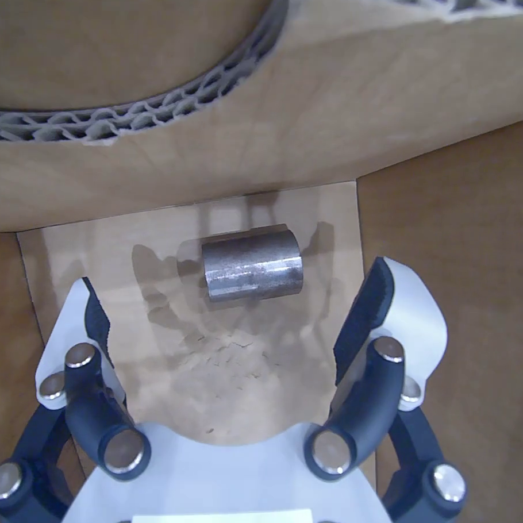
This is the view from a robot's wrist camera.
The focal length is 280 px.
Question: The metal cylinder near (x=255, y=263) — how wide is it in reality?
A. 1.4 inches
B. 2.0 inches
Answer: B

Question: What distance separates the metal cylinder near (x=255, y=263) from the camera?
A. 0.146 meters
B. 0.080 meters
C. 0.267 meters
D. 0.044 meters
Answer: A

